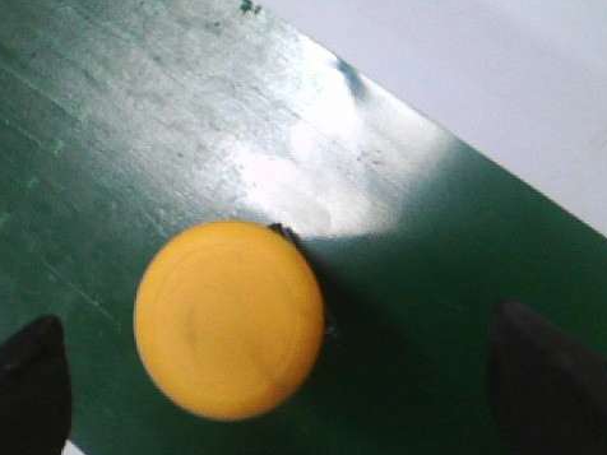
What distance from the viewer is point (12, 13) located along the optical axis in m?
0.21

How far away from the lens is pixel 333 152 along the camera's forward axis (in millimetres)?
197

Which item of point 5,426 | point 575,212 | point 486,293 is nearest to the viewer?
point 5,426

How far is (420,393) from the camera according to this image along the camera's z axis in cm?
19.2

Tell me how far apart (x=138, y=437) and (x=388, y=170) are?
0.11 meters

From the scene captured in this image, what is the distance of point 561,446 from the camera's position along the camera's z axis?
0.09 metres

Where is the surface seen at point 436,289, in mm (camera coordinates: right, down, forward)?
(40, 19, 193)

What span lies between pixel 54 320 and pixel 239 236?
39 mm

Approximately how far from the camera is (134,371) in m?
0.20

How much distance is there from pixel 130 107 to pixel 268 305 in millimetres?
106

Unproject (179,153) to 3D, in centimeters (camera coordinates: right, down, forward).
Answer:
(-4.0, -2.4, 20.0)

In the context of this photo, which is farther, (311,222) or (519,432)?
(311,222)

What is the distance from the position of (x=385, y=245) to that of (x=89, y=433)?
108 mm

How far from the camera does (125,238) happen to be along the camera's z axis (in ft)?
0.66

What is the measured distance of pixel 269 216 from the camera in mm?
197

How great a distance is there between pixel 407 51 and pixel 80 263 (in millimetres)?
160

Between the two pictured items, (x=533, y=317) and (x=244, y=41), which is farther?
(x=244, y=41)

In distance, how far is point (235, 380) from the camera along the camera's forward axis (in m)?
0.12

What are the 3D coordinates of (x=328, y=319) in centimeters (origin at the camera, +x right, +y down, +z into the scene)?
(0.7, 2.8, 19.3)

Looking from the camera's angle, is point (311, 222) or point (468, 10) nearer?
point (311, 222)

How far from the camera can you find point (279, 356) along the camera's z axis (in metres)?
0.12

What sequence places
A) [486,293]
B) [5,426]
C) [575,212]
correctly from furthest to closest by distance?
[575,212] → [486,293] → [5,426]

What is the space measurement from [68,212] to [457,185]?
124 millimetres
